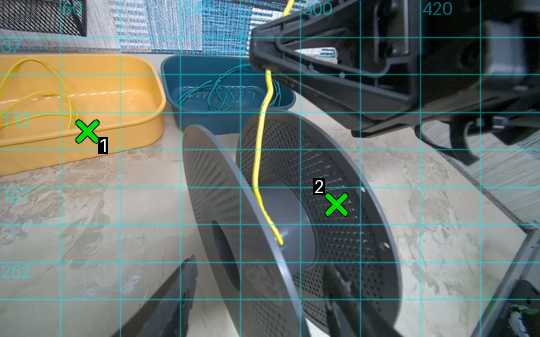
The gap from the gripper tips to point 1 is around 0.26m.
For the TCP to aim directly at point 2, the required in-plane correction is 0.05m right and 0.01m up.
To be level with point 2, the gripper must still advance 0.03m.
